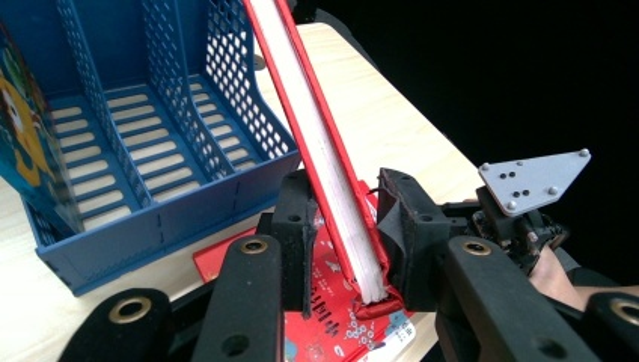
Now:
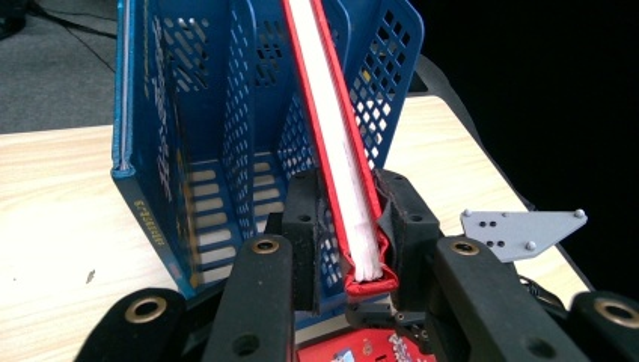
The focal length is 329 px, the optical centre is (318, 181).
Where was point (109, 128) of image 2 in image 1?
out of view
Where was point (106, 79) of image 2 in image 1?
out of view
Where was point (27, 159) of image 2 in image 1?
out of view
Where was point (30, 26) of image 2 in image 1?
out of view
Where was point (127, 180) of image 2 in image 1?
moved
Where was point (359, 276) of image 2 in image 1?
moved
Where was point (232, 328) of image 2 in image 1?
on the gripper
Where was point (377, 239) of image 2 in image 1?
moved
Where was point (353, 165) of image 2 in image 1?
moved
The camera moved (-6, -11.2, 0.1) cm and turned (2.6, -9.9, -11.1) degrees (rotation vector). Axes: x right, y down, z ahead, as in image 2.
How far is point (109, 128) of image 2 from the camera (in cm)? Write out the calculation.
Match in image 1: out of view, so can't triangulate
Depth by eye ~ 46.2 cm
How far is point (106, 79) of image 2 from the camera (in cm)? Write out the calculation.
Match in image 1: out of view, so can't triangulate
Depth by eye ~ 124.6 cm
